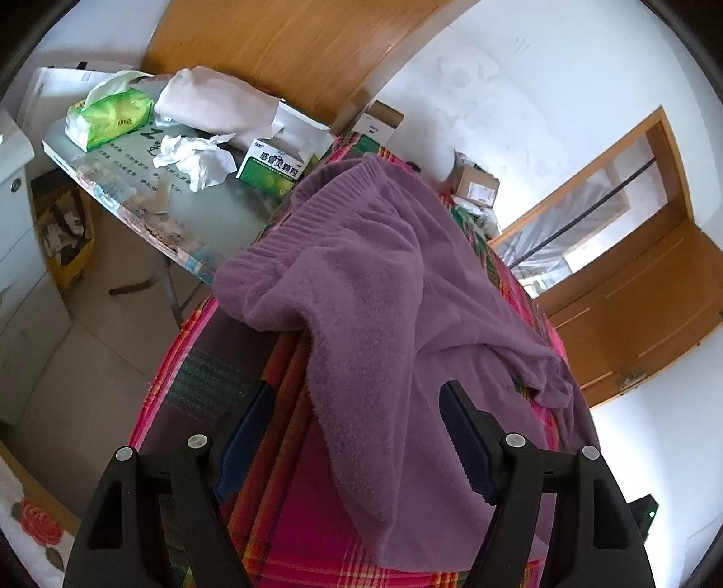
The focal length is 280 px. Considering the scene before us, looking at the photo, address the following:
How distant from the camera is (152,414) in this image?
0.09 meters

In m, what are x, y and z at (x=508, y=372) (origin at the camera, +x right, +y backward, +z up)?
(0.166, -0.275, -0.068)

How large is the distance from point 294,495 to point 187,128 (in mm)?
522

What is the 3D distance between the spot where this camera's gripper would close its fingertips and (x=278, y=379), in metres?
0.04

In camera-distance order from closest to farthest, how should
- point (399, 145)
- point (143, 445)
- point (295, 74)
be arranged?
point (143, 445) → point (295, 74) → point (399, 145)

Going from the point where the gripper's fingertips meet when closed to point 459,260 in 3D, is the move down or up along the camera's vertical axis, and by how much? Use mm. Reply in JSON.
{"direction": "up", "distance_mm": 82}

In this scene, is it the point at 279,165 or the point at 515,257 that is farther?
the point at 515,257

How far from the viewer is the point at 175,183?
0.28 meters

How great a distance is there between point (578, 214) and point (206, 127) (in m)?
2.06

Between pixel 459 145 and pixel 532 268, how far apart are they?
1184mm

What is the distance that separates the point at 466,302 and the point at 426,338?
69mm

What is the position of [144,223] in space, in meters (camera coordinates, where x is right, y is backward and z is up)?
(-0.242, -0.233, 0.098)

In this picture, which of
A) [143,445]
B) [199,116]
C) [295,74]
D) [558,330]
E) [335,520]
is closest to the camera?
[143,445]

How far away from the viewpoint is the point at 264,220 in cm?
35.4

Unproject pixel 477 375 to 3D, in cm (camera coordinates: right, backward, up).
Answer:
(10.9, -23.9, -6.0)

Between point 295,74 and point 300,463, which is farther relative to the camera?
point 295,74

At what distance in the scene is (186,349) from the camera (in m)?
0.11

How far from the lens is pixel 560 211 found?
1.42 m

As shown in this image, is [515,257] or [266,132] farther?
[515,257]

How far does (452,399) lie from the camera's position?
0.10 metres

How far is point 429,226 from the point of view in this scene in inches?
9.58

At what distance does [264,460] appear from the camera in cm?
10.6

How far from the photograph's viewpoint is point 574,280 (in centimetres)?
164.3

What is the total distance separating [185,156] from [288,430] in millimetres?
361

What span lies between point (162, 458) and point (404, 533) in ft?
0.44

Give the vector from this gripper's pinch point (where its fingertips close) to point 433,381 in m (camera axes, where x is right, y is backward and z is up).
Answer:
(0.054, -0.064, -0.017)

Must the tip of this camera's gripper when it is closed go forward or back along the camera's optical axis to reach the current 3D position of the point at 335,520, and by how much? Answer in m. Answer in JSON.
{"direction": "back", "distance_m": 0.023}
